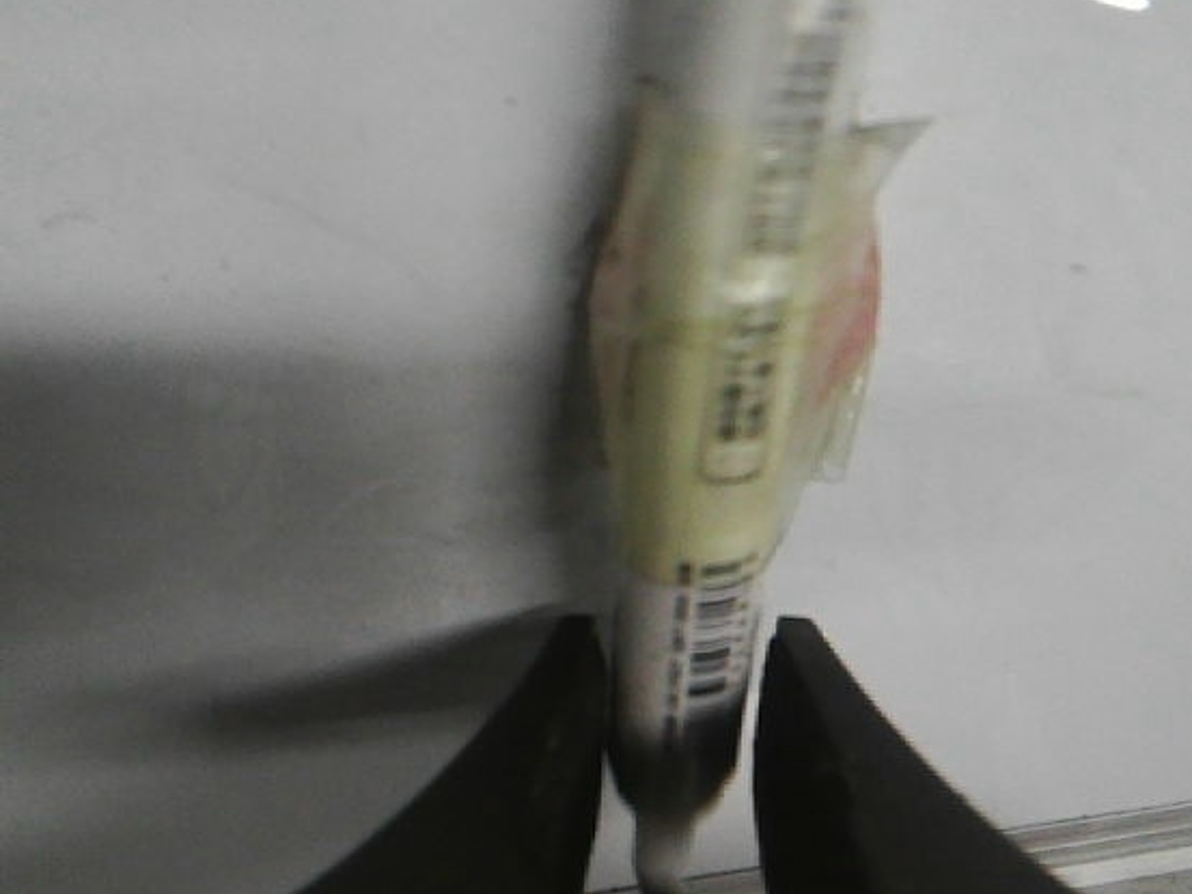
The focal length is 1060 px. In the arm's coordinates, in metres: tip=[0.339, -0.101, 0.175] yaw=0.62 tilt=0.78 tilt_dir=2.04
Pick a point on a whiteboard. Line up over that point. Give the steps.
Whiteboard: pixel (309, 177)
Spot straight below the gripper: (687, 694)
Offset right in the image ~ -0.042 m
Offset up in the image ~ 0.039 m
Image right, in the arm's axes = (cos(yaw), sin(yaw)) = (cos(0.62), sin(0.62)) = (0.814, 0.581)
Image up, in the arm's axes = (-sin(yaw), cos(yaw)) = (-0.581, 0.814)
Move = offset right * image right + offset up * image up = -0.042 * (0.814, 0.581) + 0.039 * (-0.581, 0.814) = (-0.057, 0.007) m
Goal = tip + move = (0.339, -0.101) + (-0.057, 0.007) = (0.282, -0.094) m
Distance to move = sqrt((-0.057)**2 + 0.007**2) = 0.057 m
Lined up to begin with (within 0.02 m)? 0.057 >= 0.02, so no
